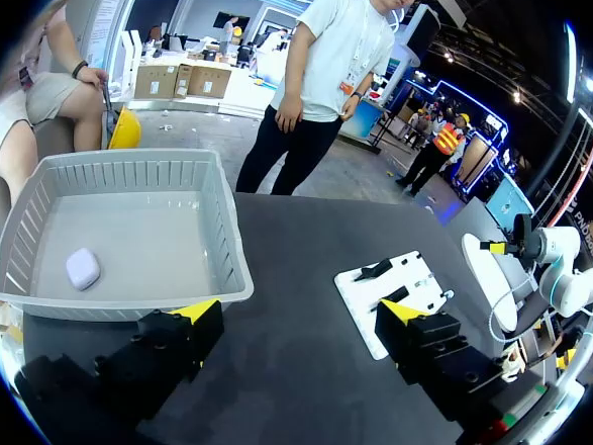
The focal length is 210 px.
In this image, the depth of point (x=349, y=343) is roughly 24.9cm.
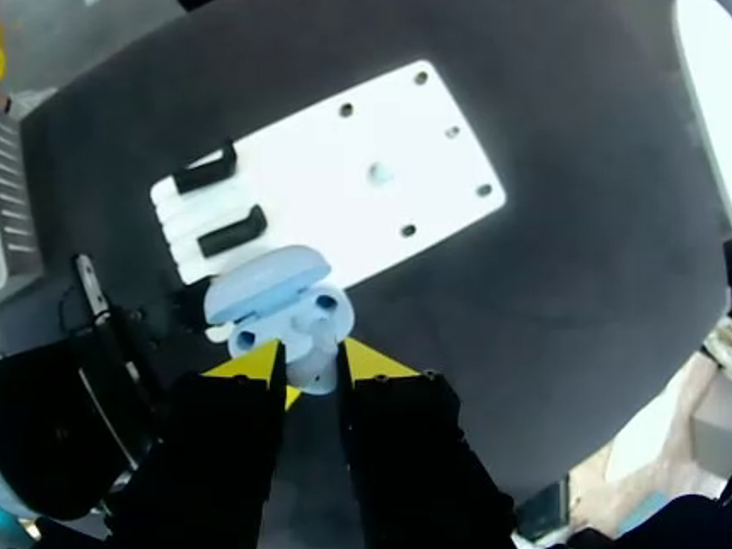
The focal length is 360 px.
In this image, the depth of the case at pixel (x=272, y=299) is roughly 12.5cm.
